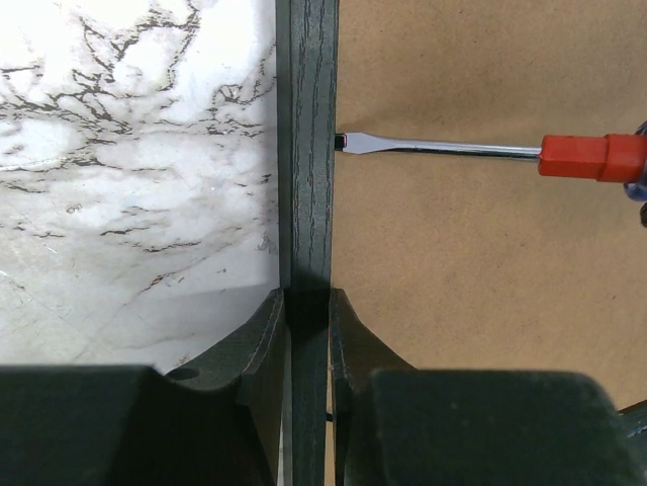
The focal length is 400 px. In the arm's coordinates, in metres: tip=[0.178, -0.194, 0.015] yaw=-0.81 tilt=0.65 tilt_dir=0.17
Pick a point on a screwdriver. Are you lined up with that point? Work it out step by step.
Screwdriver: pixel (610, 157)
Going straight down, the gripper lands at: (308, 298)
Error right in the picture: about 0.057 m
Error up in the picture: about 0.057 m
Picture right, in the arm's axes = (cos(yaw), sin(yaw)) = (cos(-0.81), sin(-0.81)) = (0.689, -0.724)
Picture up, in the arm's axes = (-sin(yaw), cos(yaw)) = (0.724, 0.689)
Move = error right * picture right + error up * picture up = 0.057 * (0.689, -0.724) + 0.057 * (0.724, 0.689) = (0.081, -0.002) m
New position = tip + move = (0.178, -0.194) + (0.081, -0.002) = (0.259, -0.196) m
Distance to move = sqrt(0.081^2 + (-0.002)^2) = 0.081 m
Lined up (within 0.02 m)? 0.081 >= 0.02, so no
